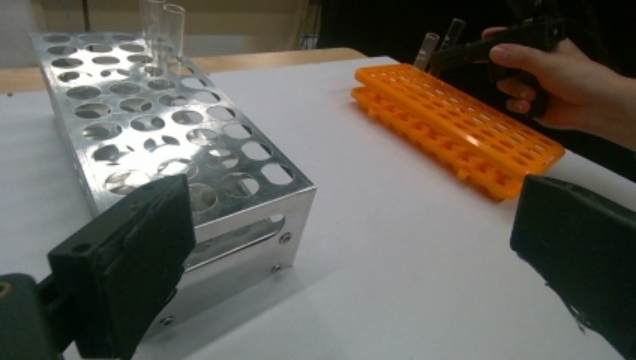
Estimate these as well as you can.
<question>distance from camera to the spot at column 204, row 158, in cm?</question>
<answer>Close to 17.8 cm.</answer>
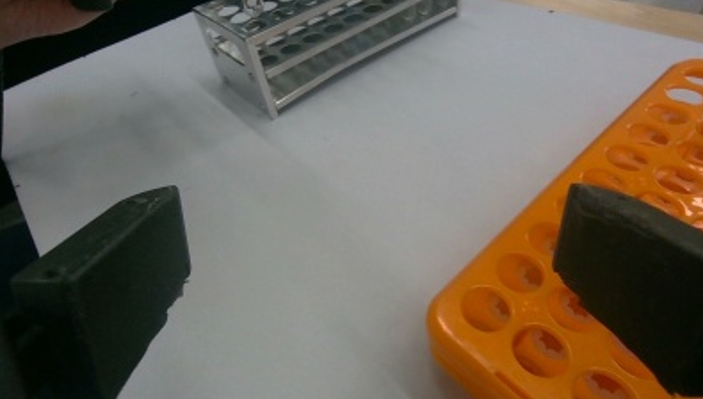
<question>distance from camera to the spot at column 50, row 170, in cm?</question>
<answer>Close to 33.0 cm.</answer>
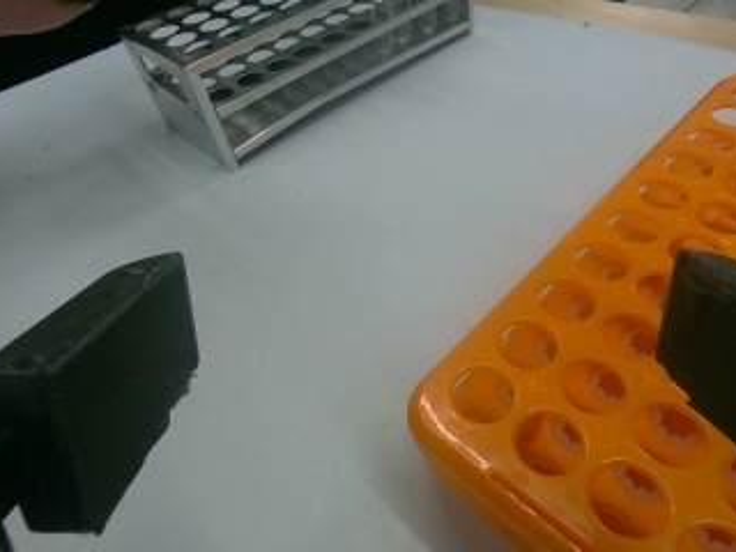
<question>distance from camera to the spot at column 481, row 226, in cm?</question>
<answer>Close to 26.1 cm.</answer>
